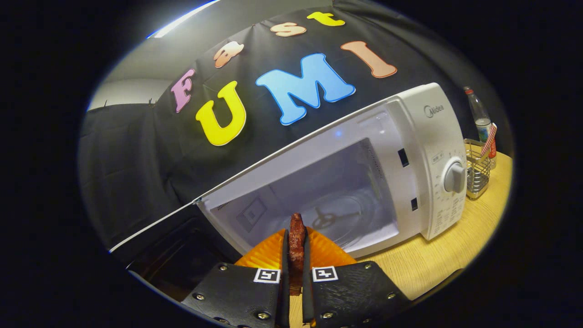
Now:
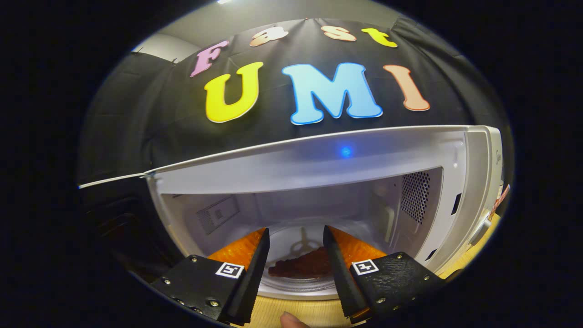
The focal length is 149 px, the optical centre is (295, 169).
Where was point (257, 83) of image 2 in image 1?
[240, 100]
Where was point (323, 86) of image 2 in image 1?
[296, 85]
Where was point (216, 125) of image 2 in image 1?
[221, 148]
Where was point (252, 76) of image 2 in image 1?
[233, 96]
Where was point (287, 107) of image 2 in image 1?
[273, 113]
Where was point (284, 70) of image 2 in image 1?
[257, 82]
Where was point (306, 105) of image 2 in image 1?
[288, 105]
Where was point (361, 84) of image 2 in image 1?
[327, 70]
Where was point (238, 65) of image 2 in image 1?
[216, 89]
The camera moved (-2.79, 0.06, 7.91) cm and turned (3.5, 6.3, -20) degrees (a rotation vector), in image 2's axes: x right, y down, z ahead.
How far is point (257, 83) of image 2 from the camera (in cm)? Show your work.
In image 1: (240, 100)
Lens distortion: too large to triangulate
Depth ≈ 47.4 cm
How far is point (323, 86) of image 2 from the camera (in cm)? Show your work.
In image 1: (296, 85)
Lens distortion: too large to triangulate
Depth ≈ 44.1 cm
